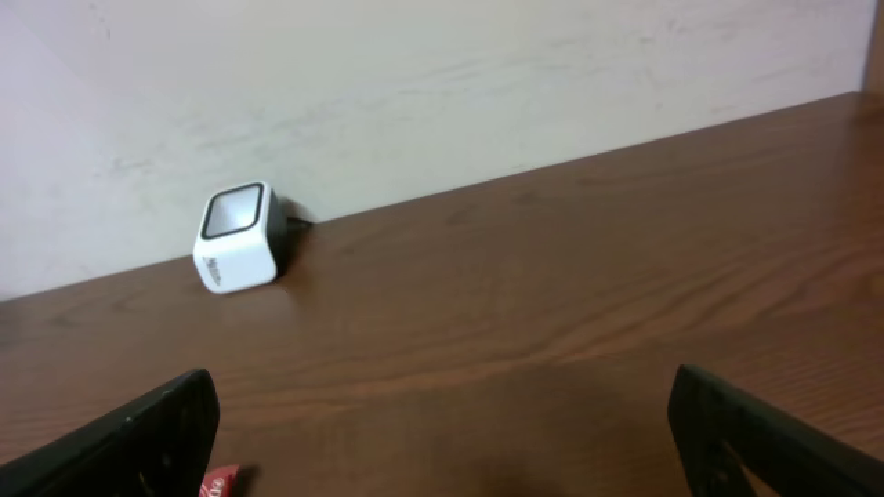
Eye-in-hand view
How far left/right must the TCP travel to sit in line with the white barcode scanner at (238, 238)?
219 millimetres left, approximately.
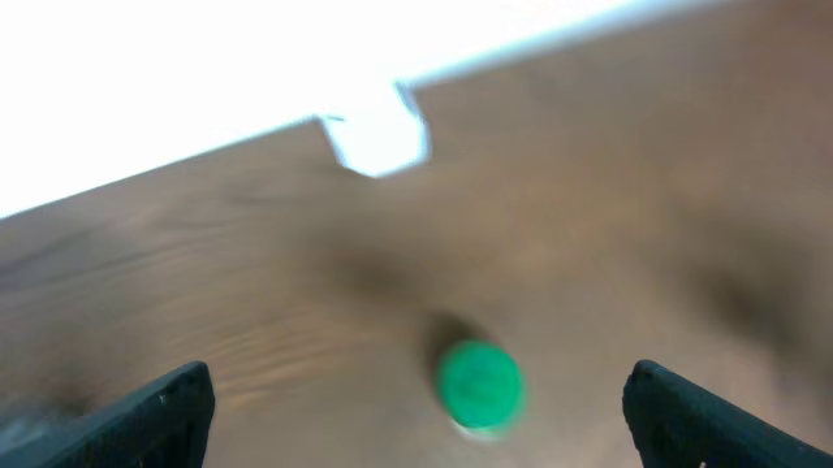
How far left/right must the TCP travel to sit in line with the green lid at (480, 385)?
55 millimetres right, approximately.
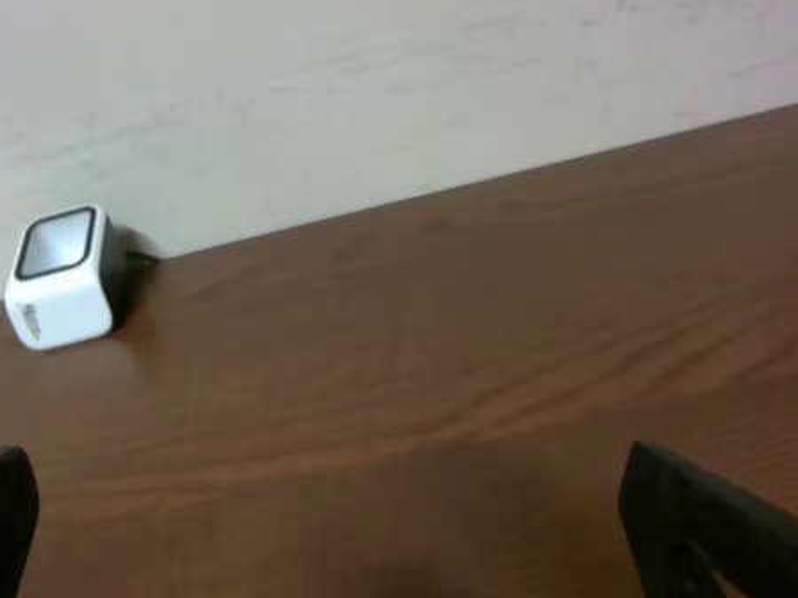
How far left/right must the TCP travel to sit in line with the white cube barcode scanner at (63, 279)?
218 millimetres left, approximately.
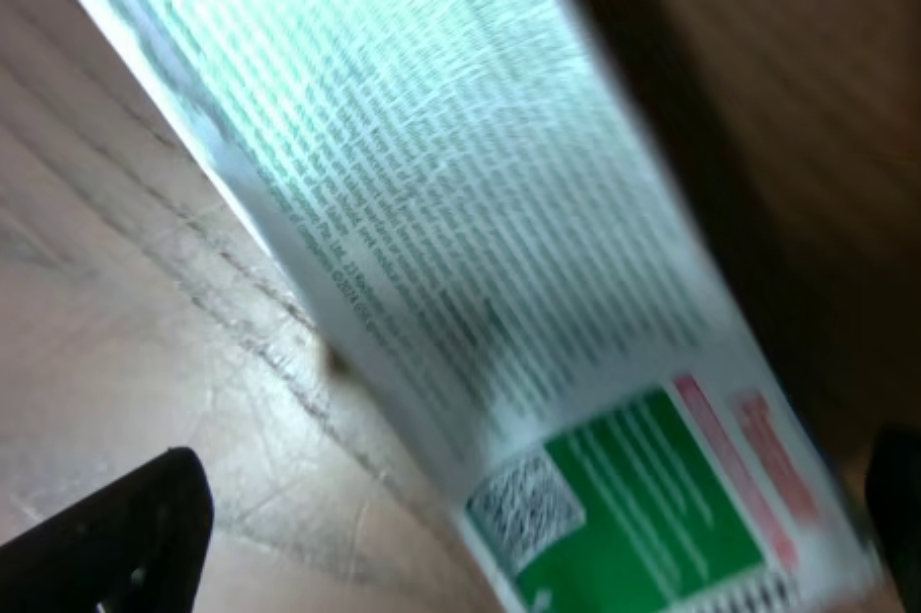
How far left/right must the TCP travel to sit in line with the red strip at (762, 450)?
33 millimetres right, approximately.
